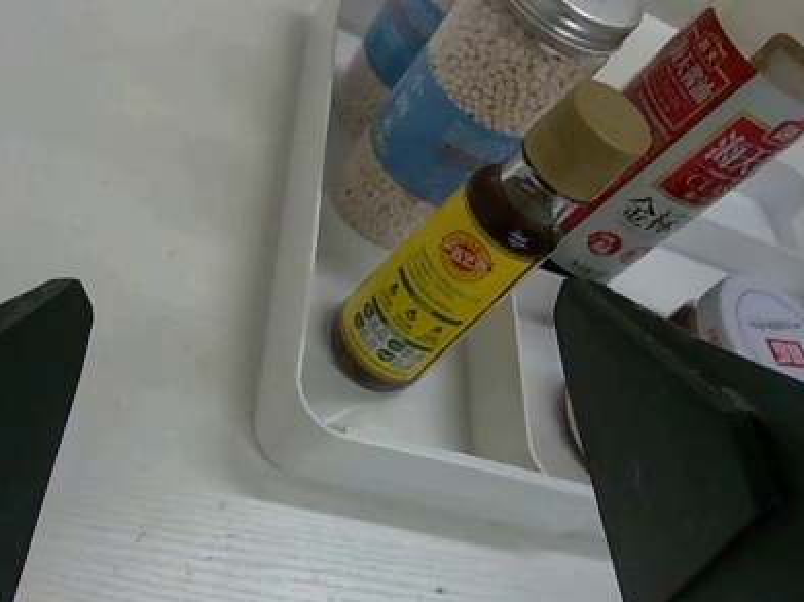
Operator: Relative to where the hand is now, is the grey-lidded jar at (554, 7) left or right?
Robot: right
Operator: Still short of the grey-lidded jar at (554, 7) after the jaws advance 10 inches straight ahead?
Robot: No
